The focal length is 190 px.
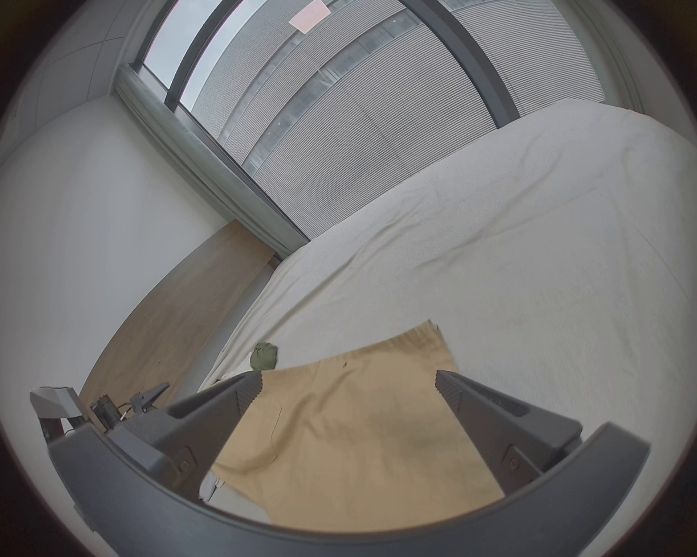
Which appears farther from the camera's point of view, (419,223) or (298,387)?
(419,223)

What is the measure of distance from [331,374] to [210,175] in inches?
52.14

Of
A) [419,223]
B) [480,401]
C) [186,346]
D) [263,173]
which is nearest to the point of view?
[480,401]

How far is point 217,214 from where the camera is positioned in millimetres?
1154

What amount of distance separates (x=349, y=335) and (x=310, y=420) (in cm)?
14.4

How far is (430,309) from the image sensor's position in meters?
0.235

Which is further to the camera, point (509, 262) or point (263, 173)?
point (263, 173)

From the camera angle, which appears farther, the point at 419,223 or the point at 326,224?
the point at 326,224

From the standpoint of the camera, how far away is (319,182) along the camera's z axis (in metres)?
1.031

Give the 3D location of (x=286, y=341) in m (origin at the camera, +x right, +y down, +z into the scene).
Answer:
(-0.153, 0.152, 0.447)

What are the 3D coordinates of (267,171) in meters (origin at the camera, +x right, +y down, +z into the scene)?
(-0.510, -0.691, 1.043)

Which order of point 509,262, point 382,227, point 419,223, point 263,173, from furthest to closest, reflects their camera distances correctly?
point 263,173
point 382,227
point 419,223
point 509,262

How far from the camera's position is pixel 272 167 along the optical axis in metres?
1.024

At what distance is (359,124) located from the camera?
2.558 feet

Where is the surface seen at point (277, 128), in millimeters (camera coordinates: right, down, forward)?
(-400, -862, 860)

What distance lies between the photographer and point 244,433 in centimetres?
24.9

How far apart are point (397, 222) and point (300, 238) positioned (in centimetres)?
85.8

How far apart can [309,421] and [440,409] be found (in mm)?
166

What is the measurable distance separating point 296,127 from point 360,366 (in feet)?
3.811

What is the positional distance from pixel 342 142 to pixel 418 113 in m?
0.413

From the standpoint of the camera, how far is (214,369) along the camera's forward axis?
68.9 cm

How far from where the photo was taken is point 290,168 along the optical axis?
3.298 ft

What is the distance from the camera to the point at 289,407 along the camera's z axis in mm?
246
